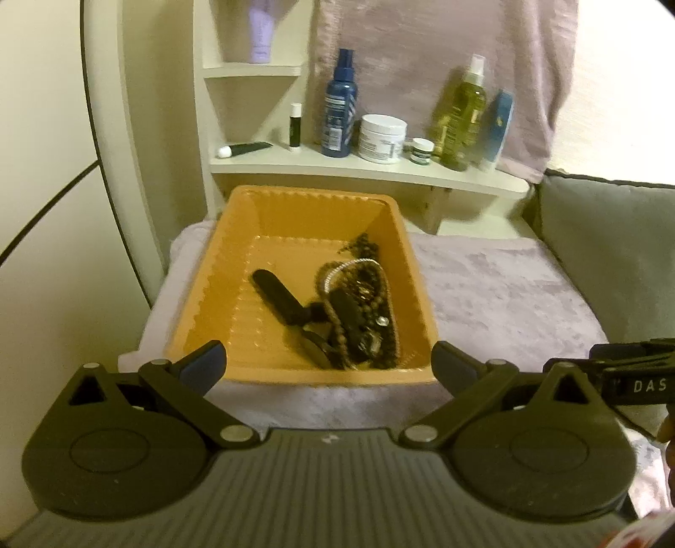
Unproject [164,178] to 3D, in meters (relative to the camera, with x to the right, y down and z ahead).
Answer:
(-0.286, -0.158, 0.478)

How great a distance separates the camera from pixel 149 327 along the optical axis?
293mm

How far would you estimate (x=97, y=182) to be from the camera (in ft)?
1.283

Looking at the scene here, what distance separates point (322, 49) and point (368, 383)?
400 mm

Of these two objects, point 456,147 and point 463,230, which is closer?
point 456,147

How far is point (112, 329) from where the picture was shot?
18.48 inches

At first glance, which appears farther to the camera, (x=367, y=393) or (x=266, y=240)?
(x=266, y=240)

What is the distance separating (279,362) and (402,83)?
0.391 m

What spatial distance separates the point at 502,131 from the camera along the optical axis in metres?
0.391

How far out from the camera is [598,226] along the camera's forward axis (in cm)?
34.9

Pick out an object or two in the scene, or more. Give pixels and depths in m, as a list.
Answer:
- orange tray [202, 278]: 0.266 m
- black strap [278, 295]: 0.321 m

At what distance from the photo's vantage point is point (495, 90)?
375mm

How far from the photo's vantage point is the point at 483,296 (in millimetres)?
366

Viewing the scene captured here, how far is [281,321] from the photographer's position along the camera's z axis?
31.6 centimetres

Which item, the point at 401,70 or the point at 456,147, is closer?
the point at 401,70

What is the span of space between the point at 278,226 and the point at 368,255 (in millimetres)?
125

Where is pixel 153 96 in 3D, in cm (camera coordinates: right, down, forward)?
(-27.2, -26.7, 37.8)

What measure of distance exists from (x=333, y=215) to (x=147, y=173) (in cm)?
34.1
